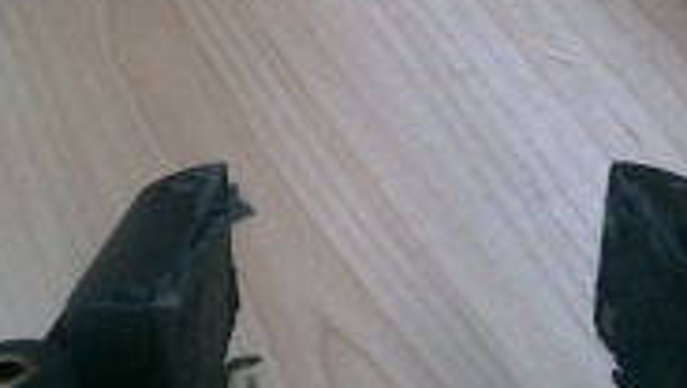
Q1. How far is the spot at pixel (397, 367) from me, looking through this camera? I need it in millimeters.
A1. 170 mm

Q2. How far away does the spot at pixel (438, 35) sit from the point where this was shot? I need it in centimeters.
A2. 20 cm

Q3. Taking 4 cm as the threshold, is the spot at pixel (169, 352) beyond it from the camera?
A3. yes

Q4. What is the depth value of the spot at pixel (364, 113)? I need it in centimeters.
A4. 20 cm

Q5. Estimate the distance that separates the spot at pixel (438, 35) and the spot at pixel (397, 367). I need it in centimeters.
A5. 8 cm

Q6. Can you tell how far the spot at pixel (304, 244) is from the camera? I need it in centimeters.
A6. 19 cm

